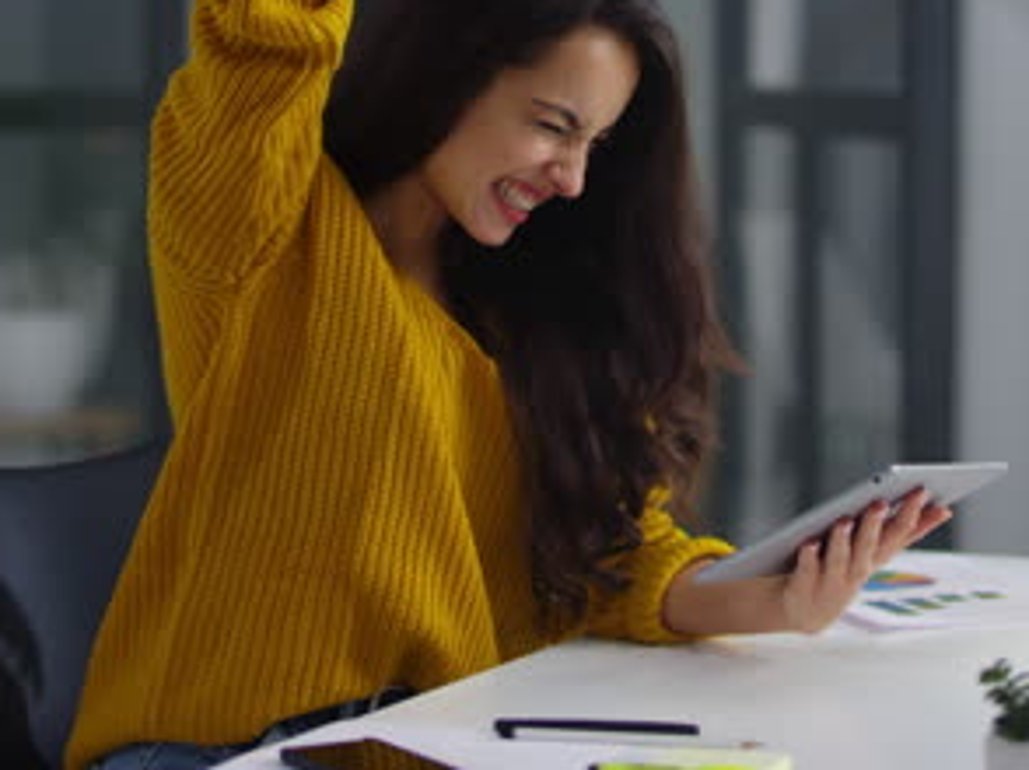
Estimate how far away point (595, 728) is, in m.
2.518
